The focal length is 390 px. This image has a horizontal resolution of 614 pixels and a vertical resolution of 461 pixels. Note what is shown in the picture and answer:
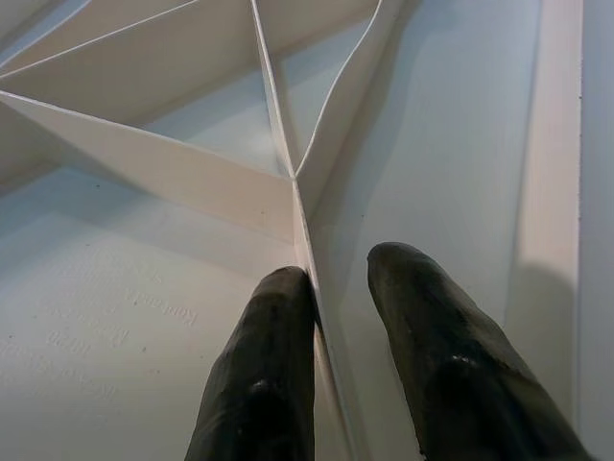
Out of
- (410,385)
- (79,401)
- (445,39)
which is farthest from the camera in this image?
(445,39)

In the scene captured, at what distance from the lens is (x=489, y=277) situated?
11.5 cm

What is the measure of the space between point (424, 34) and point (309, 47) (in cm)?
5.9

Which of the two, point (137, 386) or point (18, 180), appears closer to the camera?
point (137, 386)

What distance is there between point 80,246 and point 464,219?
0.128 m

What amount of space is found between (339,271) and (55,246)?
0.307ft

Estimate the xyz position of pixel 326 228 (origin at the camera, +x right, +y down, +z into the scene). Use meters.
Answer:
(0.007, 0.001, 0.130)

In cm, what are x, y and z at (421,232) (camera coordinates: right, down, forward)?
(3.8, 0.2, 12.9)

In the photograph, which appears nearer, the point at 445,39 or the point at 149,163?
the point at 149,163

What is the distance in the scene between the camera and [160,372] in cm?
10.3

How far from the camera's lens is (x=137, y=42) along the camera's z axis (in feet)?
0.490

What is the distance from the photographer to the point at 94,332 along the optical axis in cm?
11.1

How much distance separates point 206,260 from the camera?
0.123m

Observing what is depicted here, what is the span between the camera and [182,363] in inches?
4.09

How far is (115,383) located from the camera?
0.103m

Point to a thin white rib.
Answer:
(280,143)

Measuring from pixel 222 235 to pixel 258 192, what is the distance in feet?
0.082

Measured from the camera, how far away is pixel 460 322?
65 mm
